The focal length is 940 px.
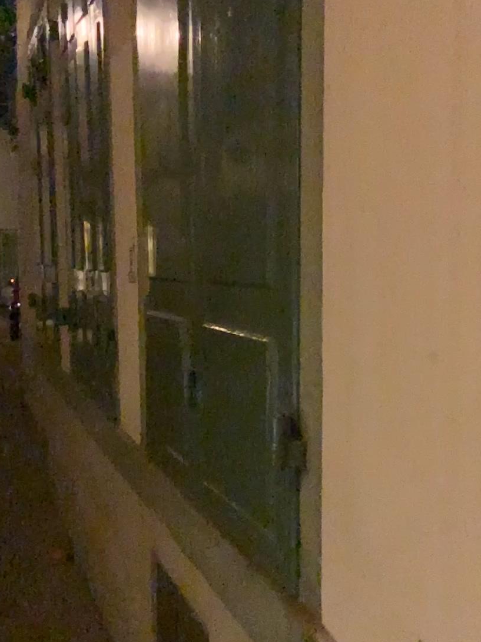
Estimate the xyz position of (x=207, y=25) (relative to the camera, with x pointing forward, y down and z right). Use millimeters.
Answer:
(2149, -670, -74)

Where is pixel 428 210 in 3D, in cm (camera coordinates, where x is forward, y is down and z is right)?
(117, -14, 23)

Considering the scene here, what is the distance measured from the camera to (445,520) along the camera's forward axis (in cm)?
114

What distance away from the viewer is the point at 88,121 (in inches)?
175

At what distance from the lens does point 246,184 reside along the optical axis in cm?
195

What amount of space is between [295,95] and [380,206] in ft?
1.43

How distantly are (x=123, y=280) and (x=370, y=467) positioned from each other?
170 cm

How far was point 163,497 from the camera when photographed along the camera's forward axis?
2.74 meters

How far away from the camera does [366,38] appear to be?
53.8 inches

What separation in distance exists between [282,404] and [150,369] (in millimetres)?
1230

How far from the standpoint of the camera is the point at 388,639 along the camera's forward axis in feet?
4.31

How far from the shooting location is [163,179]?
2704mm

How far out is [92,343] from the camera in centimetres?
452

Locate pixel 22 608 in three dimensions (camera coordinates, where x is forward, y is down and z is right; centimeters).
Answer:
(397, 121, -92)

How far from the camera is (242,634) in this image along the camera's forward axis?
6.54 ft

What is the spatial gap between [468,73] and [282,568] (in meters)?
1.04
